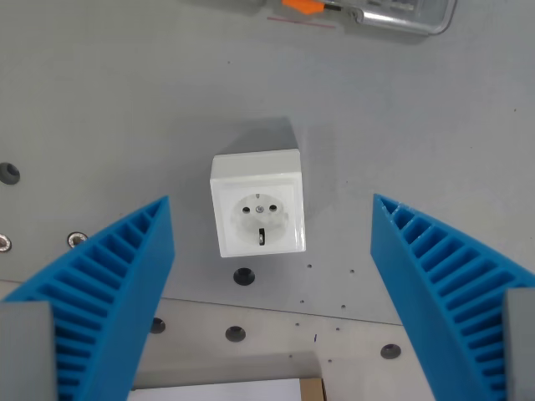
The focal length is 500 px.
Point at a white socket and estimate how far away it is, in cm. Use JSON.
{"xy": [257, 187], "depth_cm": 33.5}
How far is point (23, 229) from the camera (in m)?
0.40
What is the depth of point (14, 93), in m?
0.35
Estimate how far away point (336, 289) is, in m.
0.43
